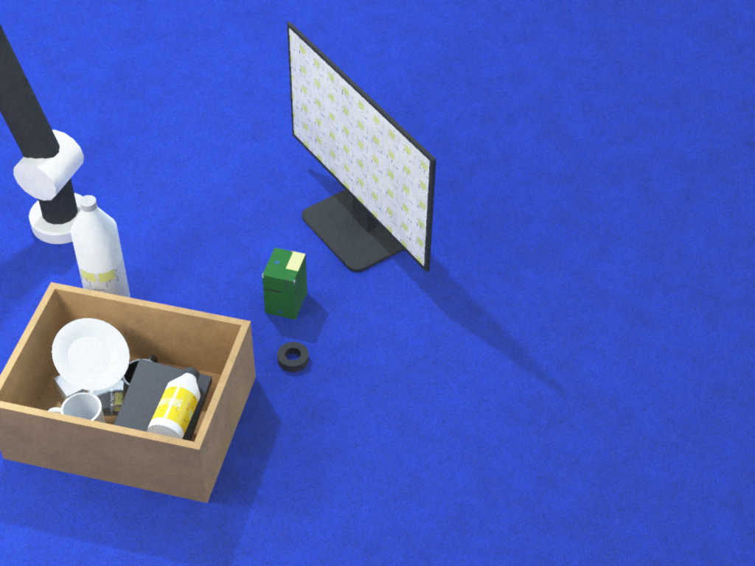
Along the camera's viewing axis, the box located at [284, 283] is 2.67 metres out.
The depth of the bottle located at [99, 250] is 2.57 metres.
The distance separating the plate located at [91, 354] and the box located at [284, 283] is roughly 0.41 metres.
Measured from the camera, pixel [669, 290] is 2.81 metres away.
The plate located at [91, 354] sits 2.53 metres from the camera.
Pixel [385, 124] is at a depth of 2.59 metres.
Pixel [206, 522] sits 2.43 metres from the camera.
